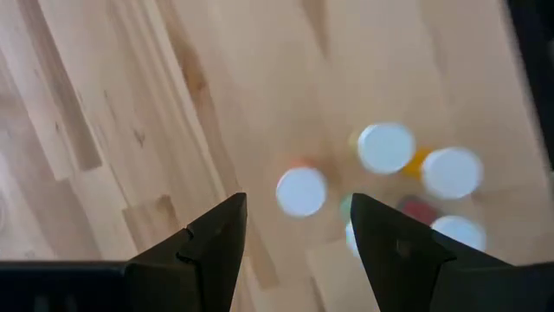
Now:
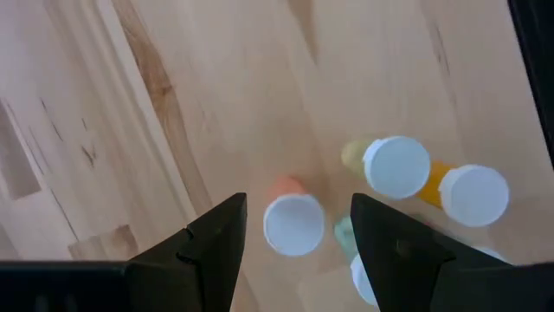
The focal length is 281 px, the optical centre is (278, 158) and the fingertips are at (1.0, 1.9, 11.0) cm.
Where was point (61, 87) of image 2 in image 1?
[119, 80]
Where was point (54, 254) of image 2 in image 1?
[111, 216]
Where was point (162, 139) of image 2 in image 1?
[198, 126]
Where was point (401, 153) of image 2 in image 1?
[388, 137]
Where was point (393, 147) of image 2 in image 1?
[381, 132]
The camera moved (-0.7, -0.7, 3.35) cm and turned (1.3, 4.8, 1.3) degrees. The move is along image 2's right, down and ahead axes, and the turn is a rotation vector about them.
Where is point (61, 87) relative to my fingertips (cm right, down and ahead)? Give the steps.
Same point in image 1: (119, 80)
Lens distortion: small
Corrected for the turn = (119, 80) rotated by (-1.3, -4.8, -1.3) degrees = (86, 87)
Parallax in x = 86 - 61 = 25 px
Pixels from centre = 86 - 278 = -192 px
Depth = (focal length * move right - pixels from centre * move ahead) / parallax = (281 * (-0.7) - (-192) * 3.35) / 25 = (-196.7 - (-643.2)) / 25 = 446.5 / 25 = 17.9 cm
Right of the camera ≈ -14.0 cm
Down from the camera ≈ -4.6 cm
Offset = (right, down, depth) - fingertips = (-14.0, -4.6, 17.9) - (1.0, 1.9, 11.0) = (-15.0, -6.5, 6.9) cm
If I closed now, would that point be between the fingertips? no
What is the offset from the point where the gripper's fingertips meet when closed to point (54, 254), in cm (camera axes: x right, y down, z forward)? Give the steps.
Same point in image 1: (111, 216)
Lens distortion: small
Corrected for the turn = (111, 216) rotated by (-1.3, -4.8, -1.3) degrees = (78, 230)
Parallax in x = 78 - 54 = 24 px
Pixels from centre = 78 - 278 = -200 px
Depth = (focal length * move right - pixels from centre * move ahead) / parallax = (281 * (-0.7) - (-200) * 3.35) / 24 = (-196.7 - (-670)) / 24 = 473.3 / 24 = 19.7 cm
Right of the camera ≈ -16.0 cm
Down from the camera ≈ 6.8 cm
Offset = (right, down, depth) - fingertips = (-16.0, 6.8, 19.7) - (1.0, 1.9, 11.0) = (-17.0, 4.9, 8.7) cm
If I closed now, would that point be between the fingertips? no
